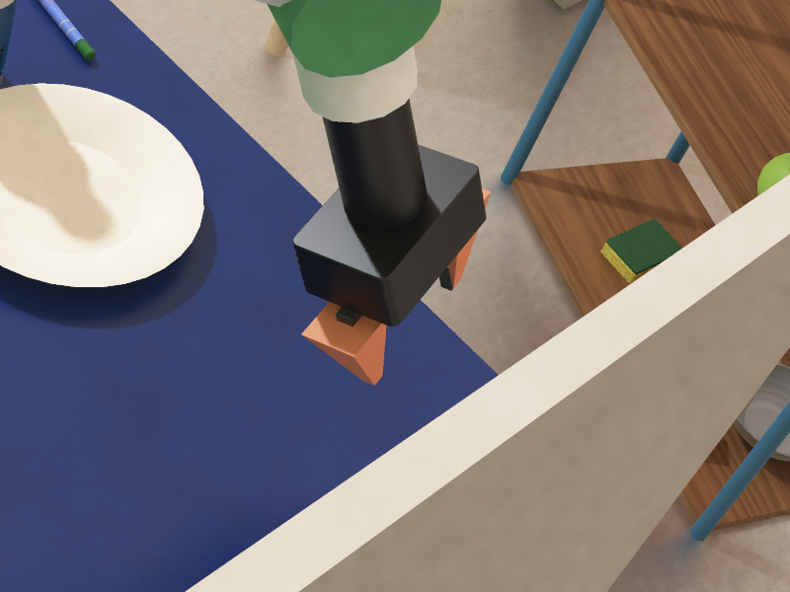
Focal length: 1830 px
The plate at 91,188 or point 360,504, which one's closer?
point 360,504

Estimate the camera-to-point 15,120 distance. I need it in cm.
108.8

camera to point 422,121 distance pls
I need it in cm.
230.3

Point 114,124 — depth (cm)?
110.8

